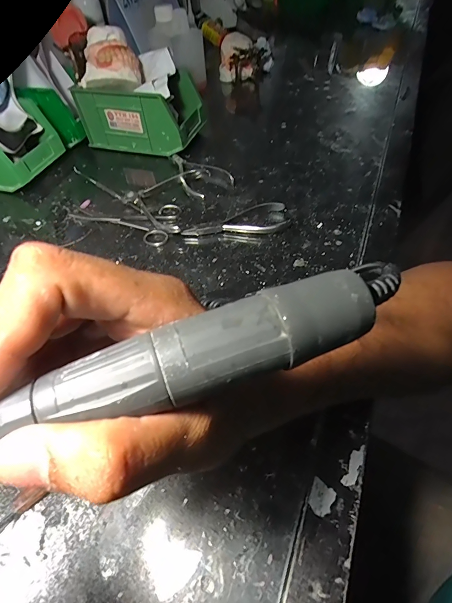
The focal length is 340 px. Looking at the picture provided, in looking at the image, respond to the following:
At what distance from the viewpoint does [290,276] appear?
0.347 meters

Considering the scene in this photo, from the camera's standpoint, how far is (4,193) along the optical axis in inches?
19.04

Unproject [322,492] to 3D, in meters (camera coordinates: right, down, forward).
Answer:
(0.065, 0.128, 0.225)

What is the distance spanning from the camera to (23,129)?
1.505ft

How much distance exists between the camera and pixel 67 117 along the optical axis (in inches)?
19.97

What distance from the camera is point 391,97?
64.3cm

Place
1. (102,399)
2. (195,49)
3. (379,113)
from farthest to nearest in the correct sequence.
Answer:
(195,49) > (379,113) > (102,399)

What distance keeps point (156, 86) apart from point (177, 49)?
21.7 centimetres

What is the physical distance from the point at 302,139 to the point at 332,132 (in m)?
0.055

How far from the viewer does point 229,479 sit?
23.3 cm

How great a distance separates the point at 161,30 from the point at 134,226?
0.462 metres

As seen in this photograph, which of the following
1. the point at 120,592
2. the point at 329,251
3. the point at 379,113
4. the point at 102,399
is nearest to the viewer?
the point at 102,399

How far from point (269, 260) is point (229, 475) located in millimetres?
213

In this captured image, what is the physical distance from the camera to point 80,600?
0.195 m

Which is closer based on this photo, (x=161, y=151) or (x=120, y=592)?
(x=120, y=592)

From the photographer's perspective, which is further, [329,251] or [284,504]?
[329,251]

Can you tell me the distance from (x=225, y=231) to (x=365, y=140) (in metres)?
0.306

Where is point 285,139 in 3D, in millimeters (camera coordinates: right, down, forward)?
(94, -256, 532)

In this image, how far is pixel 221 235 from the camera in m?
0.397

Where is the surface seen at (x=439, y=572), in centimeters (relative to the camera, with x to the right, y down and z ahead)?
(22.4, 28.5, 35.4)

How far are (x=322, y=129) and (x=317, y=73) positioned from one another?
1.050 meters

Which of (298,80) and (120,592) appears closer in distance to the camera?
(120,592)

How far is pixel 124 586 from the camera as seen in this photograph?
198 mm
